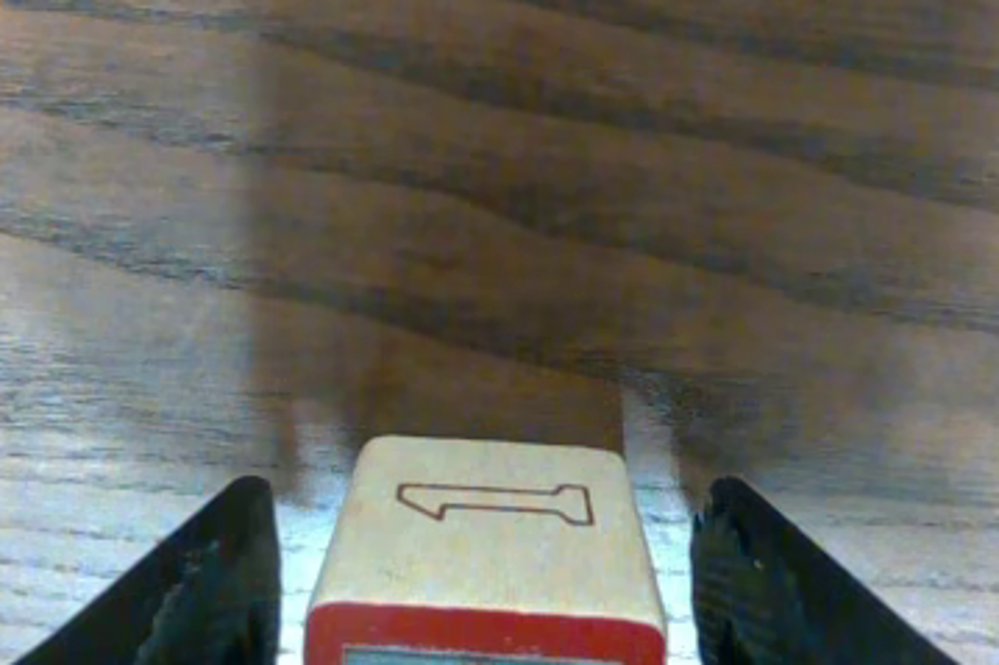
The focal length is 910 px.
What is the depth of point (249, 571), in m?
0.085
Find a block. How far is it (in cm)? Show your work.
Pixel: (485, 605)
Endpoints: (321, 574), (652, 574)
Span in the image = 652 − 321 = 331 px
Physical span ≈ 2.8 cm
Depth = focal length × physical span / span in the image = 910 × 2.8 / 331 = 7.7 cm
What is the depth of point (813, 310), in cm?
9.6
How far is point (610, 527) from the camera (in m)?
0.084
